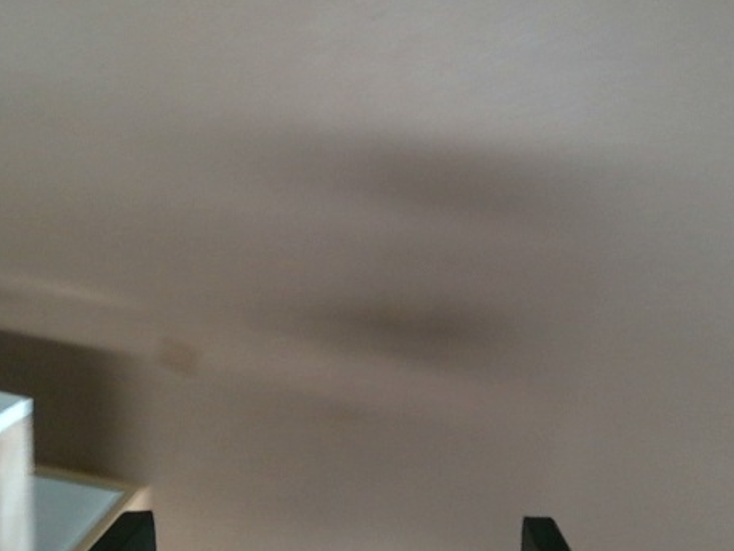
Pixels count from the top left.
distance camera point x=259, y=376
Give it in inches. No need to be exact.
roughly 17 in
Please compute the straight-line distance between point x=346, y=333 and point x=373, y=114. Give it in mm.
roughly 139 mm
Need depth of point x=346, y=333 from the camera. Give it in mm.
roughly 409 mm
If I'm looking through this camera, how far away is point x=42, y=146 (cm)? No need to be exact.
roughly 41 cm
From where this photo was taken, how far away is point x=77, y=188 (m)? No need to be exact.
roughly 0.42 m
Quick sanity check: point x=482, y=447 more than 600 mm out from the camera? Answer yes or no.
no
